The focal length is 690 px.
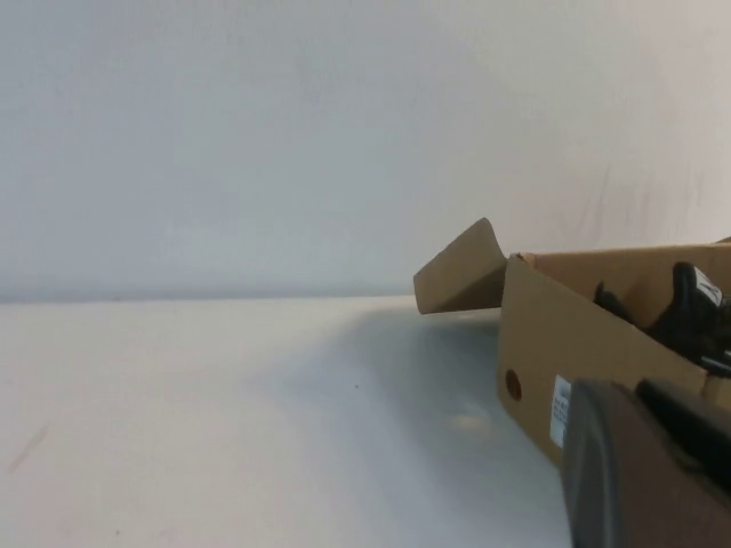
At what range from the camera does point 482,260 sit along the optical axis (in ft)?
1.837

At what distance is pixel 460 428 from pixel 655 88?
45.5 centimetres

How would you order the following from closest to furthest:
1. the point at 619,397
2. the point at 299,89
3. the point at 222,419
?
the point at 619,397, the point at 222,419, the point at 299,89

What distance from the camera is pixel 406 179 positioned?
0.747 metres

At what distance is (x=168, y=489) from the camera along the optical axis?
456 mm

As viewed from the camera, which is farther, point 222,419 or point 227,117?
point 227,117

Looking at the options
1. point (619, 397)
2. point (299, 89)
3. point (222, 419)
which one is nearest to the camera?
point (619, 397)

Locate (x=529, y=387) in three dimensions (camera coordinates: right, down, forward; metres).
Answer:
(0.121, 0.071, 0.500)

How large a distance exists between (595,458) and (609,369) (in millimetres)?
323

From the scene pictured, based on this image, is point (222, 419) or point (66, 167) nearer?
point (222, 419)

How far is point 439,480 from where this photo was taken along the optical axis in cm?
46.7

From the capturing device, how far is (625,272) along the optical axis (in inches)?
21.87

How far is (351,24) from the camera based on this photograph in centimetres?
68.5

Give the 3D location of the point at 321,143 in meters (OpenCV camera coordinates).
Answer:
(-0.042, -0.153, 0.723)

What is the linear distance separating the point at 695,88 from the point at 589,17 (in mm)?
146

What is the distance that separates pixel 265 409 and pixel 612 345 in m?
0.279

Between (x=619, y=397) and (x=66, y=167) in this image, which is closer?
(x=619, y=397)

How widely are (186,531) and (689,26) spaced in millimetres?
688

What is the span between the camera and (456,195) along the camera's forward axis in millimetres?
761

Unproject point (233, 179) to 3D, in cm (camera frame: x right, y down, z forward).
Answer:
(-13.4, -11.5, 72.7)

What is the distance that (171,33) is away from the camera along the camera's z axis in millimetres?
670

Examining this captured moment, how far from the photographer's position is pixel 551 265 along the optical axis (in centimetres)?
53.3

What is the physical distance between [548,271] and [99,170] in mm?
458
